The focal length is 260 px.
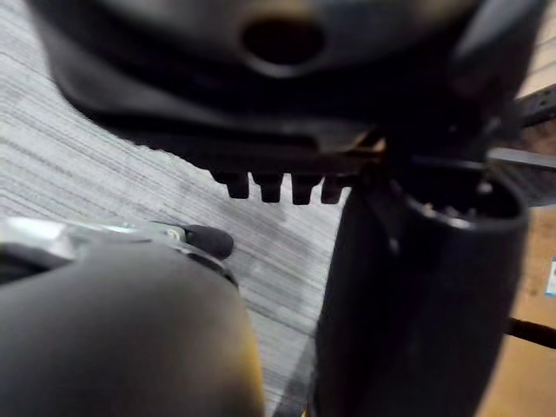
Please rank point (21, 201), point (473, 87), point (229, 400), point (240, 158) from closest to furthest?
1. point (473, 87)
2. point (240, 158)
3. point (229, 400)
4. point (21, 201)

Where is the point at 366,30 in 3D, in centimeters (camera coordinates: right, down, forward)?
(1.1, -2.7, 3.7)

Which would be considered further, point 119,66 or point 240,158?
point 240,158

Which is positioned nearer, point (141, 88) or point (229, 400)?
point (141, 88)

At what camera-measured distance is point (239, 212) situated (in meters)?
0.57

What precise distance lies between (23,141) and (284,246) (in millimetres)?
542

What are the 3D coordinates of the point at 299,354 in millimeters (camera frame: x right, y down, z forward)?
(21, 305, 598)

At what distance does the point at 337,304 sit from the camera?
59 mm

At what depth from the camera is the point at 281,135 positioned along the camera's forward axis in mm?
52

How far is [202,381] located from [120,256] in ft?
0.17

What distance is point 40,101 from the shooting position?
0.49 m

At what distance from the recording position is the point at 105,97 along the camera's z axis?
52 mm

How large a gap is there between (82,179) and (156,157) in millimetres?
139

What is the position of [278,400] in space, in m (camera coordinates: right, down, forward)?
(-0.026, 0.394, 0.578)

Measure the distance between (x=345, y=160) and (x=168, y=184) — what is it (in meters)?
0.55

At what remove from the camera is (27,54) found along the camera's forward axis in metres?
0.48

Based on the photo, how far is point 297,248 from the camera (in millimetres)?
607

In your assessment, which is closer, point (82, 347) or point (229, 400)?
point (82, 347)

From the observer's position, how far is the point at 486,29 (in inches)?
1.48

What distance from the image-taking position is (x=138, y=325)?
69mm

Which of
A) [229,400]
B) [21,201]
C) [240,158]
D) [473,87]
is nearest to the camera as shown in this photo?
[473,87]

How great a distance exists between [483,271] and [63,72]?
86 mm

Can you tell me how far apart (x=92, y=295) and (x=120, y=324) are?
0.01 meters
